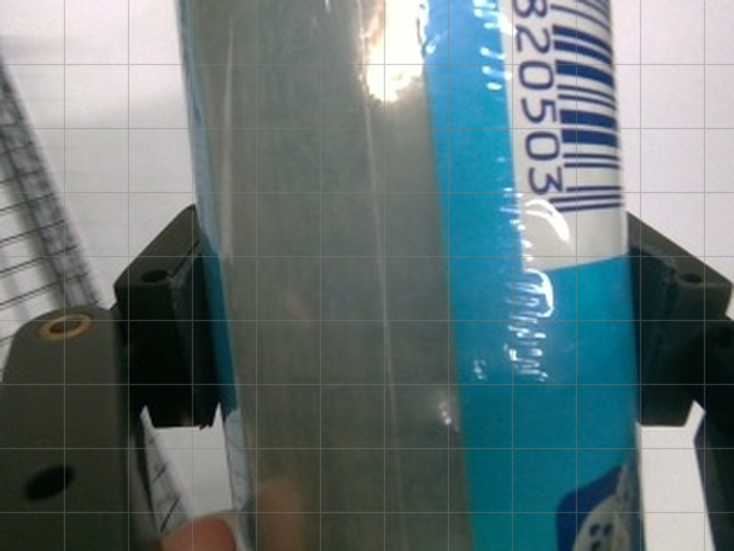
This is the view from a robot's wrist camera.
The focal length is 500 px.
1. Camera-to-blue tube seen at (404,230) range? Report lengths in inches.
2.5
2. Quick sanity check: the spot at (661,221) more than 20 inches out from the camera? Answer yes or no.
No
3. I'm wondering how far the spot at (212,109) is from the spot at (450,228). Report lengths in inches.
1.4
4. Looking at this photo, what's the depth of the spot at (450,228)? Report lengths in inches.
2.5
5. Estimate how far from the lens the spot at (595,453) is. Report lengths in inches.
2.7
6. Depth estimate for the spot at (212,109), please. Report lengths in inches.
2.7
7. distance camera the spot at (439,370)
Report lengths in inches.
2.5
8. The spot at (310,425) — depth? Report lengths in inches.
2.6
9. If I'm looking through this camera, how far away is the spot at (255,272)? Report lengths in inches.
2.7
